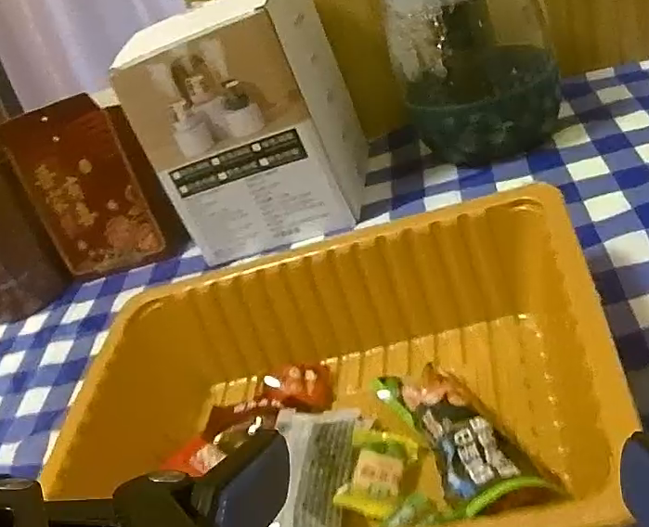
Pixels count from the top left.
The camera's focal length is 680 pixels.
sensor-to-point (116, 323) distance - 42.1 cm
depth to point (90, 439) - 34.9 cm
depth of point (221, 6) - 49.6 cm
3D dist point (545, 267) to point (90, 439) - 25.5 cm
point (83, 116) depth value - 54.1 cm
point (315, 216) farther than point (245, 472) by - 42.7 cm
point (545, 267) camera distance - 33.7 cm
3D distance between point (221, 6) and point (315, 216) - 17.8 cm
